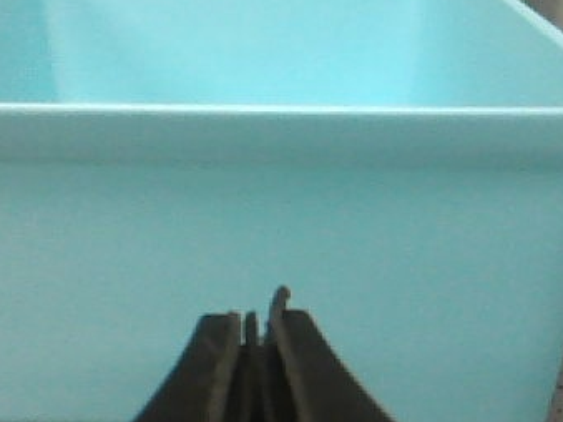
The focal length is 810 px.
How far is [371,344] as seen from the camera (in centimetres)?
21.7

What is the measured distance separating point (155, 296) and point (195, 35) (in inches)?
11.94

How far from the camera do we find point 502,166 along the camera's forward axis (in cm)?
18.9

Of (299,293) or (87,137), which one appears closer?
(87,137)

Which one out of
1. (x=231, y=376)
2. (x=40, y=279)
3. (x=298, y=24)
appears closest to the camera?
(x=231, y=376)

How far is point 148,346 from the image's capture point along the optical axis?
218mm

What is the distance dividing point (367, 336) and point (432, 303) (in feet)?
0.063

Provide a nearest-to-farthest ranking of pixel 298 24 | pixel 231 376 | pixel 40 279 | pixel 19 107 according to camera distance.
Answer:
pixel 231 376, pixel 19 107, pixel 40 279, pixel 298 24

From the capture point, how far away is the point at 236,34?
1.587ft

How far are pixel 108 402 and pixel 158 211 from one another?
2.54 inches

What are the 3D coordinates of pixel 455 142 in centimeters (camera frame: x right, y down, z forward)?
(3.9, -1.6, 18.5)

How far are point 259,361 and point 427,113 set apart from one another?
0.085m

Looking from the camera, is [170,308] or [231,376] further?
[170,308]

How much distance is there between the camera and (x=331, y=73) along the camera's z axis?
493 millimetres

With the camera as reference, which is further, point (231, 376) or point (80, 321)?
point (80, 321)

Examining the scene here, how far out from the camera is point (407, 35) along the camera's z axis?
48.0cm

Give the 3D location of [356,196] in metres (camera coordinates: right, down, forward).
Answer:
(0.018, -0.003, 0.194)

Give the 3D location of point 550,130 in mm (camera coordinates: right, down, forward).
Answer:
(60, -18, 183)

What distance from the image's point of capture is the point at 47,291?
210 millimetres

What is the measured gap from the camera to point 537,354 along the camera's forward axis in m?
0.218

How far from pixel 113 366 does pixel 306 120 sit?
8.9 centimetres

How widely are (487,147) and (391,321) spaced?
54 millimetres

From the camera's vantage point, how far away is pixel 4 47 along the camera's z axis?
414 millimetres
